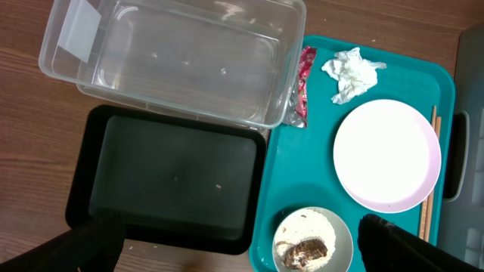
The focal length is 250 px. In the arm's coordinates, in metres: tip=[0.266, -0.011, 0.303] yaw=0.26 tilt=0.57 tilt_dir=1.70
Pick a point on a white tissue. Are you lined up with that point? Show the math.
White tissue: pixel (350, 69)
Where the gripper would land: (226, 177)
Offset right in the picture ≈ 0.201 m
Offset up in the picture ≈ 0.178 m
Picture right, in the arm's axes = (cos(yaw), sin(yaw)) = (cos(0.26), sin(0.26)) = (0.966, 0.257)
Picture up, in the arm's axes = (-sin(yaw), cos(yaw)) = (-0.257, 0.966)
Move = offset right × picture right + offset up × picture up = 0.201 × (0.966, 0.257) + 0.178 × (-0.257, 0.966) = (0.148, 0.224) m
New position = tip + move = (0.266, -0.011) + (0.148, 0.224) = (0.414, 0.213) m
Length of the move = √(0.148² + 0.224²) = 0.268 m
Lined up (within 0.02 m)? 0.268 ≥ 0.02, so no
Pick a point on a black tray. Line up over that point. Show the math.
Black tray: pixel (169, 169)
Where the gripper would land: (226, 177)
Offset right in the picture ≈ -0.092 m
Offset up in the picture ≈ 0.011 m
Picture right, in the arm's axes = (cos(yaw), sin(yaw)) = (cos(0.26), sin(0.26)) = (0.966, 0.257)
Picture up, in the arm's axes = (-sin(yaw), cos(yaw)) = (-0.257, 0.966)
Move = offset right × picture right + offset up × picture up = -0.092 × (0.966, 0.257) + 0.011 × (-0.257, 0.966) = (-0.092, -0.013) m
New position = tip + move = (0.266, -0.011) + (-0.092, -0.013) = (0.174, -0.024) m
Length of the move = √((-0.092)² + (-0.013)²) = 0.093 m
Lined up before the move (within 0.02 m)? 0.093 ≥ 0.02, so no
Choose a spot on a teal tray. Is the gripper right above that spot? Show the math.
Teal tray: pixel (301, 184)
Where the gripper would land: (226, 177)
Offset right in the picture ≈ 0.126 m
Offset up in the picture ≈ -0.012 m
Picture right, in the arm's axes = (cos(yaw), sin(yaw)) = (cos(0.26), sin(0.26)) = (0.966, 0.257)
Picture up, in the arm's axes = (-sin(yaw), cos(yaw)) = (-0.257, 0.966)
Move = offset right × picture right + offset up × picture up = 0.126 × (0.966, 0.257) + (-0.012) × (-0.257, 0.966) = (0.125, 0.021) m
New position = tip + move = (0.266, -0.011) + (0.125, 0.021) = (0.391, 0.010) m
Length of the move = √(0.125² + 0.021²) = 0.127 m
Lined up (within 0.02 m)? 0.127 ≥ 0.02, so no
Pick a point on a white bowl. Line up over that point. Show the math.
White bowl: pixel (345, 245)
Where the gripper would land: (226, 177)
Offset right in the picture ≈ 0.185 m
Offset up in the picture ≈ -0.102 m
Picture right, in the arm's axes = (cos(yaw), sin(yaw)) = (cos(0.26), sin(0.26)) = (0.966, 0.257)
Picture up, in the arm's axes = (-sin(yaw), cos(yaw)) = (-0.257, 0.966)
Move = offset right × picture right + offset up × picture up = 0.185 × (0.966, 0.257) + (-0.102) × (-0.257, 0.966) = (0.205, -0.051) m
New position = tip + move = (0.266, -0.011) + (0.205, -0.051) = (0.471, -0.062) m
Length of the move = √(0.205² + (-0.051)²) = 0.211 m
Lined up before the move (within 0.02 m)? 0.211 ≥ 0.02, so no
